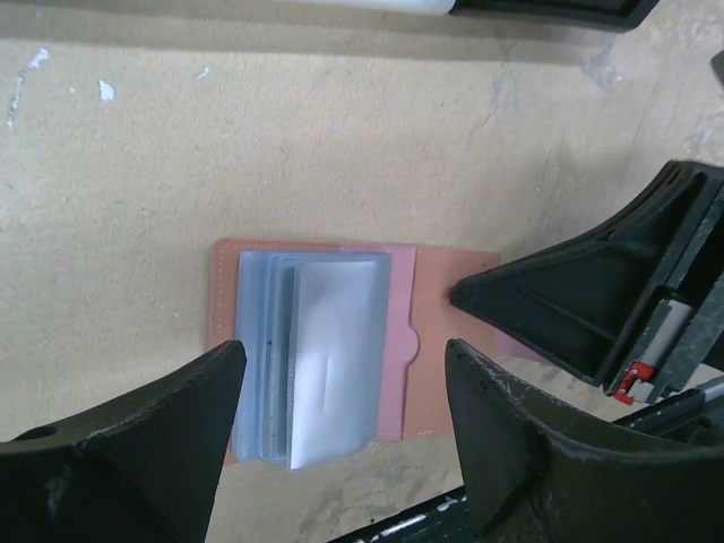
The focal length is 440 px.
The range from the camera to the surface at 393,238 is 22.6 centimeters.
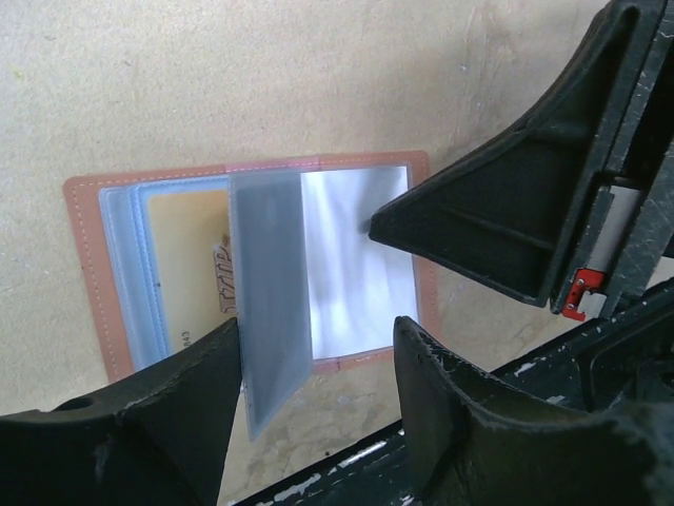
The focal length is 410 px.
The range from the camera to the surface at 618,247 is 12.9 centimeters.
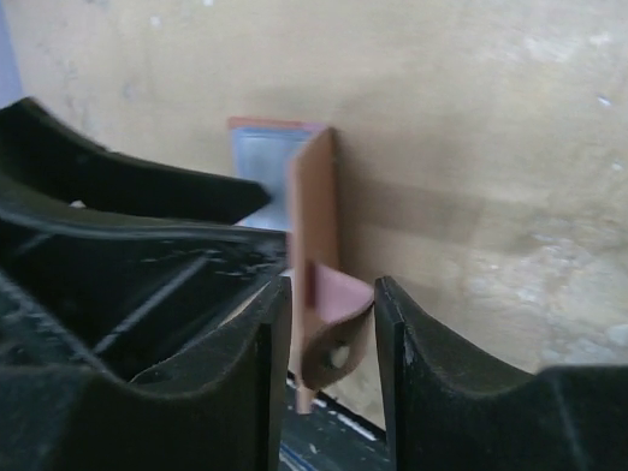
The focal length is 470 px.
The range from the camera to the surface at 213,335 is 9.7 centimeters.
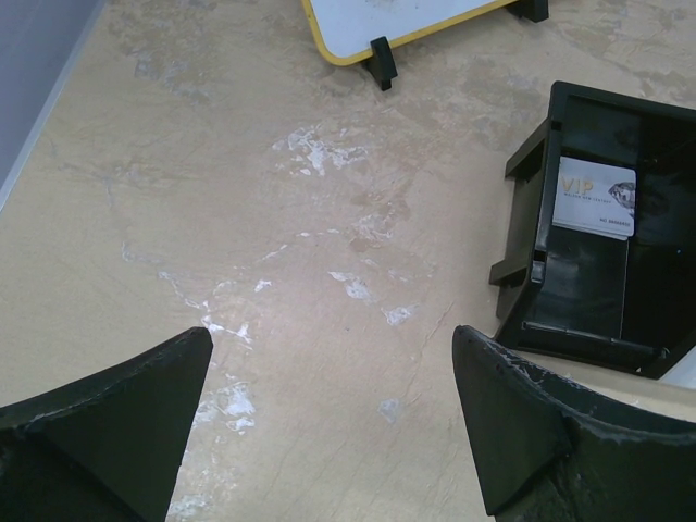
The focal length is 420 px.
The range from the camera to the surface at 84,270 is 32.5 centimeters.
